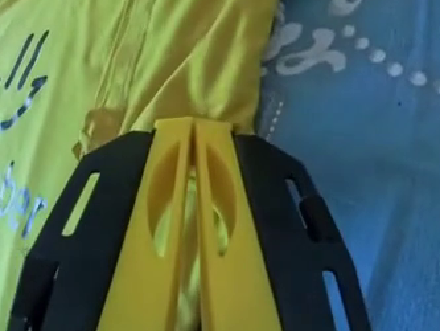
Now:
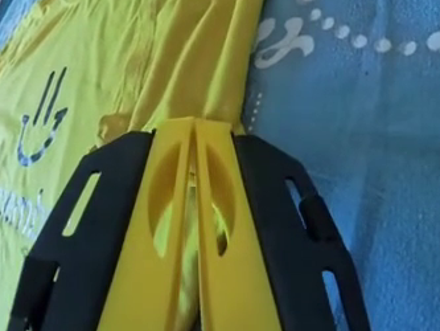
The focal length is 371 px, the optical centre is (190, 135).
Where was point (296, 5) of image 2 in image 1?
[327, 16]
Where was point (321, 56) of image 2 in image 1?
[353, 76]
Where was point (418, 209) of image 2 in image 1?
[439, 248]
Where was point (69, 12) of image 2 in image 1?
out of view
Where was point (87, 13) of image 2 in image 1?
out of view
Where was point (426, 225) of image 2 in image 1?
out of view
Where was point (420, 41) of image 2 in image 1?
out of view
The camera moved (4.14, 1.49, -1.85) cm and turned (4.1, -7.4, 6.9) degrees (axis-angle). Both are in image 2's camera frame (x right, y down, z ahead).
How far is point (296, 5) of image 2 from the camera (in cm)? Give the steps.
Same point in image 1: (327, 16)
Lens distortion: too large to triangulate
Depth by eye ≈ 25.6 cm
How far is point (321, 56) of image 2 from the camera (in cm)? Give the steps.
Same point in image 1: (353, 76)
Lens distortion: too large to triangulate
Depth by eye ≈ 22.4 cm
